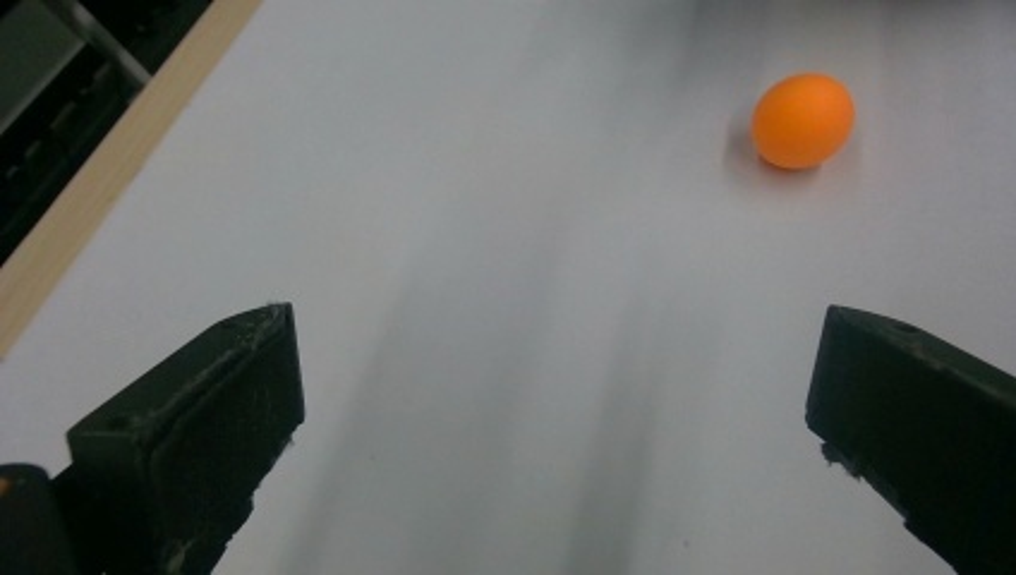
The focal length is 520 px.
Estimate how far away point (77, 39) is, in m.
1.449
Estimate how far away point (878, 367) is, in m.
0.075
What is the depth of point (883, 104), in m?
0.245
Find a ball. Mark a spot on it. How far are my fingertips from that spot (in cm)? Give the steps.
Where the fingertips would meet: at (555, 317), depth ≈ 11.2 cm
Ball: at (803, 118), depth ≈ 21.3 cm
Ahead = object depth − fingertip depth = 21.3 − 11.2 = 10.1 cm
Right of the fingertips ≈ 11.3 cm
Down from the fingertips ≈ -7.6 cm
Distance = √(ahead² + right² + down²) = √(10.1² + 11.3² + (-7.6)²) = 17.0 cm
